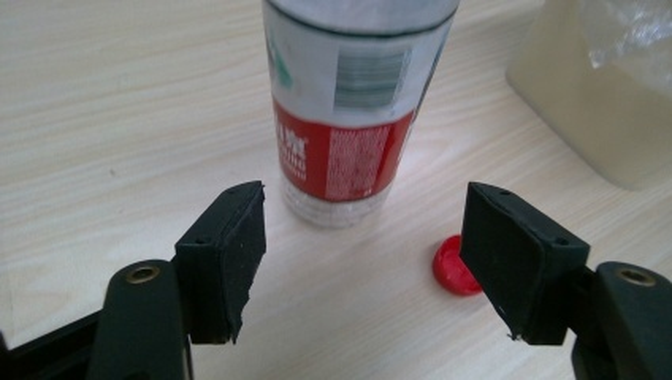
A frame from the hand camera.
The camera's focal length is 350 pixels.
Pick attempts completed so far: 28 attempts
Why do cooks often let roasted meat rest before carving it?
Resting helps the meat hold on to its juices when it is cut.
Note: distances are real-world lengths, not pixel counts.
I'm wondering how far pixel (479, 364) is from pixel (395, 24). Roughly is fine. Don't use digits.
sixteen centimetres
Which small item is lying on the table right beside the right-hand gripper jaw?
A small round red cap is lying beside the right-hand jaw.
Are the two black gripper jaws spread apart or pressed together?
The jaws are spread apart, with a wide gap between them.
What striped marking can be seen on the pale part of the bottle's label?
There is a barcode printed on it.
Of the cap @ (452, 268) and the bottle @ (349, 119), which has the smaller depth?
the bottle
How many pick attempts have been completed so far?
28 attempts
